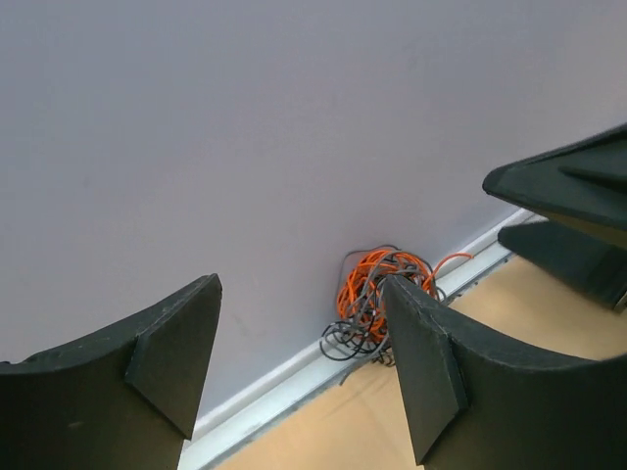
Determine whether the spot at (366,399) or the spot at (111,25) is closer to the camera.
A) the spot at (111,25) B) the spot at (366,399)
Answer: A
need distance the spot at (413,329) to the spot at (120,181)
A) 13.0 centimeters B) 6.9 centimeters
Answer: A
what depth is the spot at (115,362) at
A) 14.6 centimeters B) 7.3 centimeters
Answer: B
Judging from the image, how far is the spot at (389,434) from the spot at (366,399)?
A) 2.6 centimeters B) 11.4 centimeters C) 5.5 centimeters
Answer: A
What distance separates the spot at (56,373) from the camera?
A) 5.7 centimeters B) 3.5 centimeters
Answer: A
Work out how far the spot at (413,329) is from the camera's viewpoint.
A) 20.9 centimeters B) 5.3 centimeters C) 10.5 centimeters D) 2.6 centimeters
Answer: C
